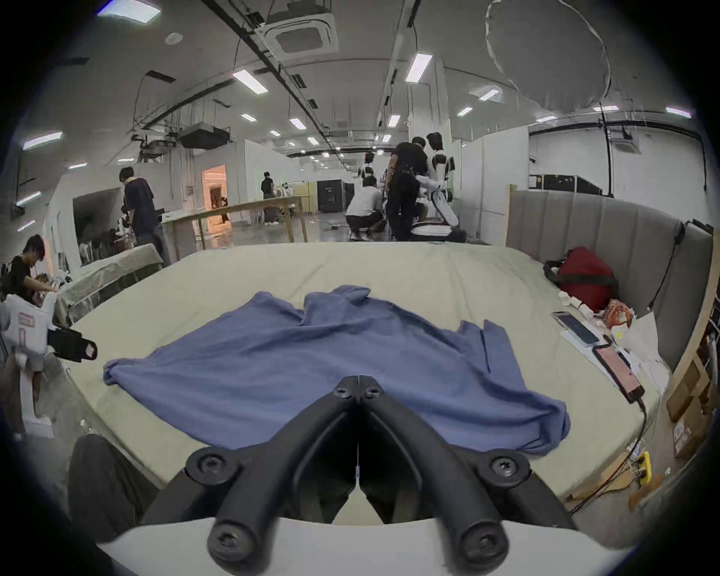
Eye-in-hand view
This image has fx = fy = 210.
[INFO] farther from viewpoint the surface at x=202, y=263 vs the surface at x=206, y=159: surface at x=206, y=159
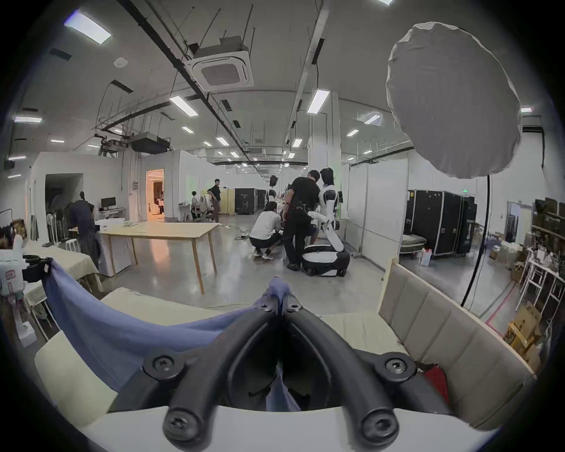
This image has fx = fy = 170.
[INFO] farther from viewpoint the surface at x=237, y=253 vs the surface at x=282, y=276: surface at x=237, y=253
